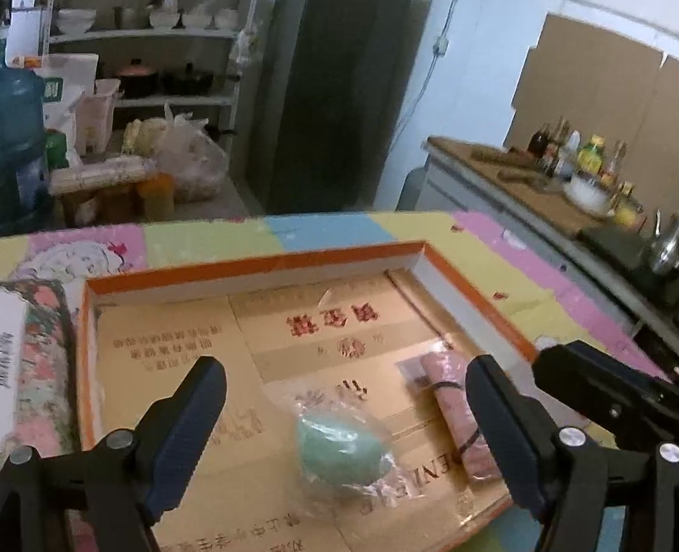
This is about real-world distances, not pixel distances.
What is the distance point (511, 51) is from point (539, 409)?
1.76 metres

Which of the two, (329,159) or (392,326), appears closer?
(392,326)

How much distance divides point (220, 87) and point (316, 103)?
19.75 inches

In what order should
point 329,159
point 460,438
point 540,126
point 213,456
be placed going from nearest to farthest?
point 213,456 < point 460,438 < point 540,126 < point 329,159

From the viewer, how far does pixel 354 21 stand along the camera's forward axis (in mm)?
1511

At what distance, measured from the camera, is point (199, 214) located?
909 millimetres

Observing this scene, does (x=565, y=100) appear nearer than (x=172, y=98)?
Yes

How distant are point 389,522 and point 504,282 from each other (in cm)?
30.2

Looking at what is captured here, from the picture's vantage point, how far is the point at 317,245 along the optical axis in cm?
37.8

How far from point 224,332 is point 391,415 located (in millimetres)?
124

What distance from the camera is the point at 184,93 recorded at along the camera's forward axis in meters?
1.60

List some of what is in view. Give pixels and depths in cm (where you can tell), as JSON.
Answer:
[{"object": "shelf rack", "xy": [162, 32], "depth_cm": 129.8}, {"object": "dark fridge", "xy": [340, 88], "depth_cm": 174.6}, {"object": "shallow orange-rimmed cardboard box", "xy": [254, 268], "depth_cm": 28.2}, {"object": "packet", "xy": [460, 414]}]

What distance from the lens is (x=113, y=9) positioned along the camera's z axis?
4.005ft

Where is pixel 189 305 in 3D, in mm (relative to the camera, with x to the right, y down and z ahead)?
(-110, 22, 262)

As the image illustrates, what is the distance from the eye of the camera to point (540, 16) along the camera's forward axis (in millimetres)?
1153

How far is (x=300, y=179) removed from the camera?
1.99 metres

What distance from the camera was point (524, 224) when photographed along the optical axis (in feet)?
2.93

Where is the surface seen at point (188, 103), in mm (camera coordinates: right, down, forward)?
(-742, -832, 1598)
